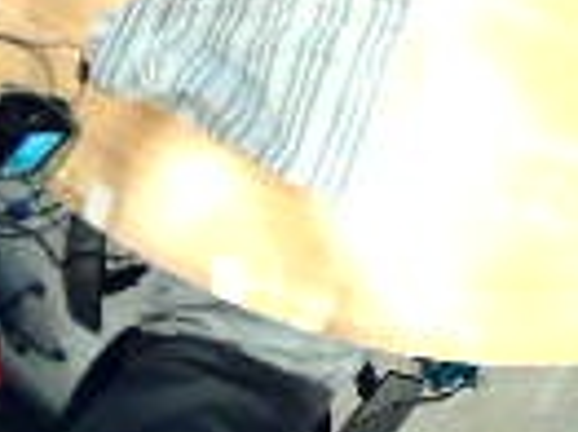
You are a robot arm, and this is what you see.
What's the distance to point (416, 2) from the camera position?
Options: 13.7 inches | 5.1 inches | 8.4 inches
13.7 inches
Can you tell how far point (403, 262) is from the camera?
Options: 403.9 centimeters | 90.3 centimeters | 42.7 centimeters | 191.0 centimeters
42.7 centimeters
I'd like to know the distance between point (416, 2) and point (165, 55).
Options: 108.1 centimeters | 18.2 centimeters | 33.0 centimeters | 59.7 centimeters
33.0 centimeters
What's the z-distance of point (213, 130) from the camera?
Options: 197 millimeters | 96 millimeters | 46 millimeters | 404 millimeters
404 millimeters
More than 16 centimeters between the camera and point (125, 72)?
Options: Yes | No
Yes
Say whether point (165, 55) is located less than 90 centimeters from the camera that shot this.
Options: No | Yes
Yes
